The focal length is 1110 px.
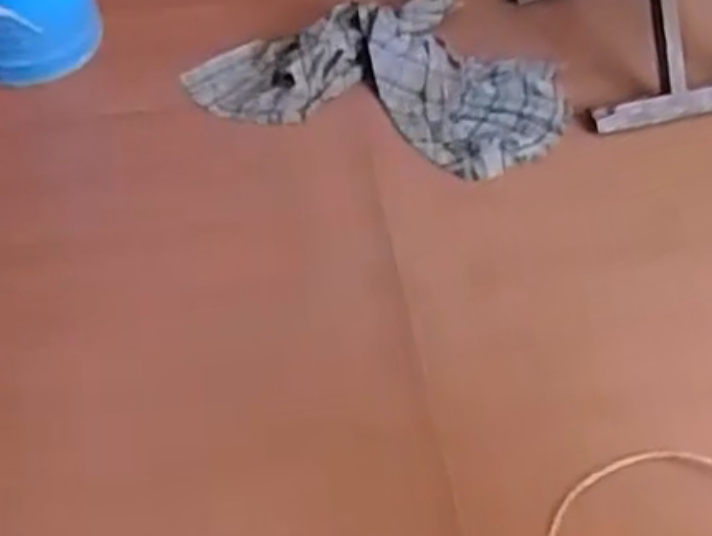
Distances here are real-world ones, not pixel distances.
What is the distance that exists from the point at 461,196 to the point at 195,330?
0.968 ft

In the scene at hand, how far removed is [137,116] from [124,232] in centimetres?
12.4

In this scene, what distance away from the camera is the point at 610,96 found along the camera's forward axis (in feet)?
3.97

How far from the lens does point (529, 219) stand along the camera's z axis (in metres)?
1.11

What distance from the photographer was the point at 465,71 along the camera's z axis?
1196mm

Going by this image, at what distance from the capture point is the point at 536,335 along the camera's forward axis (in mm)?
1057

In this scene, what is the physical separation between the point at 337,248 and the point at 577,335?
0.25 m

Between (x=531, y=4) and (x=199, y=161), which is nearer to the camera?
(x=199, y=161)

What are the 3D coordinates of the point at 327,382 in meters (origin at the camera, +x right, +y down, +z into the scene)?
(-0.025, 0.106, 1.061)

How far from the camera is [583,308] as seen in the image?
1061 millimetres

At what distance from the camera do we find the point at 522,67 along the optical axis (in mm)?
1209

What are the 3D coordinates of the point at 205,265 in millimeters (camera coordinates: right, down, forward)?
(-147, -4, 1117)

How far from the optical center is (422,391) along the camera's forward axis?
1049mm

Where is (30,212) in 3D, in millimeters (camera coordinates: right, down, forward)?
(-324, -58, 1144)

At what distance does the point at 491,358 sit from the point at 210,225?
1.025 feet

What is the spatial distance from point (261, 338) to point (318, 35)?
1.073 feet

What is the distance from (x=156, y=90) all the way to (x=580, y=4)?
500 millimetres

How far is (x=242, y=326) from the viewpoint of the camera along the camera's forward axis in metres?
1.10

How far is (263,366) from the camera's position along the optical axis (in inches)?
42.10
